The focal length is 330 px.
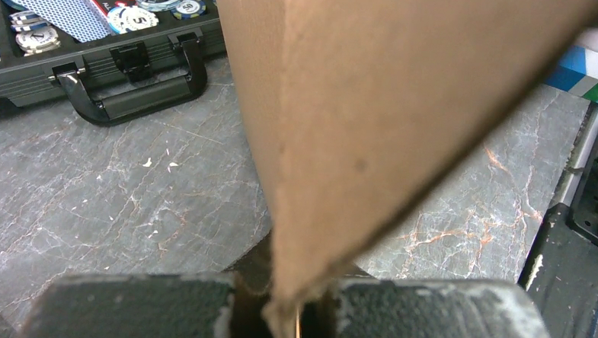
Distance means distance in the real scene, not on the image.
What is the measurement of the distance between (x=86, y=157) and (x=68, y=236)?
0.083 m

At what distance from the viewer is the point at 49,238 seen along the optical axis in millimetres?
281

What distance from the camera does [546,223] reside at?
34.4cm

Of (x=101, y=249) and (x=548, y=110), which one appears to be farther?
(x=548, y=110)

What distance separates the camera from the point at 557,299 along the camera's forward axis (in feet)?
0.987

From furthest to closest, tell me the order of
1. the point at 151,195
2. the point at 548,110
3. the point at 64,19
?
1. the point at 548,110
2. the point at 64,19
3. the point at 151,195

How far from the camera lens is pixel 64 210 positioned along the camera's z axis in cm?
29.6

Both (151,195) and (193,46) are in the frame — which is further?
(193,46)

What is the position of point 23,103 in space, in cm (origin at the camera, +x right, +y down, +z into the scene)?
(-27.5, -6.6, 32.6)

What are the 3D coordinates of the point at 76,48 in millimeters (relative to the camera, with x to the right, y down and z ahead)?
(-218, -118, 321)

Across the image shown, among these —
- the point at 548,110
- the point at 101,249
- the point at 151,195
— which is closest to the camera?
the point at 101,249

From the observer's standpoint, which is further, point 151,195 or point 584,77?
point 584,77

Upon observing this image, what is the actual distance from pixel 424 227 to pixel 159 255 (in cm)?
25.1

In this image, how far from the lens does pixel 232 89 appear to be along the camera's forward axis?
395 mm

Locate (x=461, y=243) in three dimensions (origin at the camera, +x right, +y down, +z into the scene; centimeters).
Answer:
(15.9, 7.4, 32.1)

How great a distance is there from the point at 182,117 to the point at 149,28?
0.098m

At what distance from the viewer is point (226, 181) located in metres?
0.329

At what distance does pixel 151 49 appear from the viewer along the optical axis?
35.2cm

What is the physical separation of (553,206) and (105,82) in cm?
50.5

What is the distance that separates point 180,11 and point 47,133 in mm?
191

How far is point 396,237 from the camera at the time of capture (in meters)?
0.317

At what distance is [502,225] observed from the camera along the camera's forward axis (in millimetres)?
337

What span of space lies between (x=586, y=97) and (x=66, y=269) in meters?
0.651
